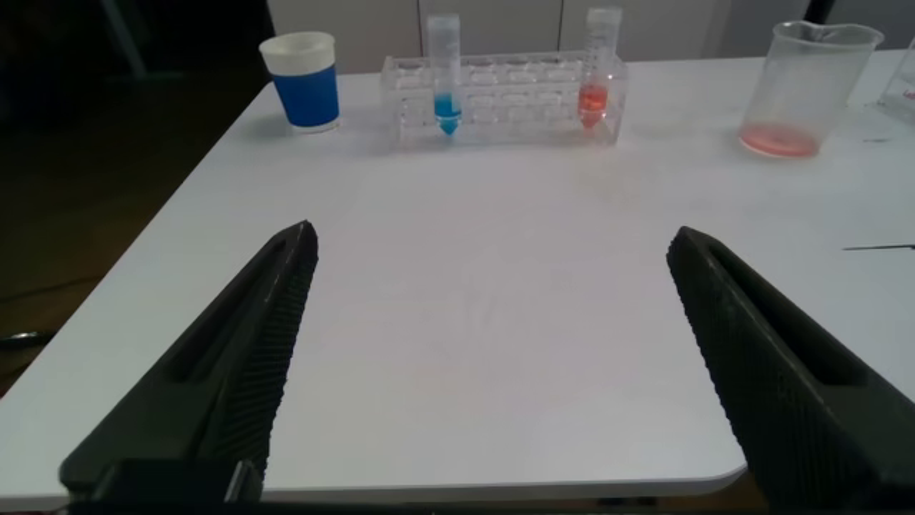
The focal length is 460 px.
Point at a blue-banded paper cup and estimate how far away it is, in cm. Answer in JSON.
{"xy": [296, 52], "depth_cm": 46.2}
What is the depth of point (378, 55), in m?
1.275
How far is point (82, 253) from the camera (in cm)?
163.0
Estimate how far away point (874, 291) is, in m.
0.302
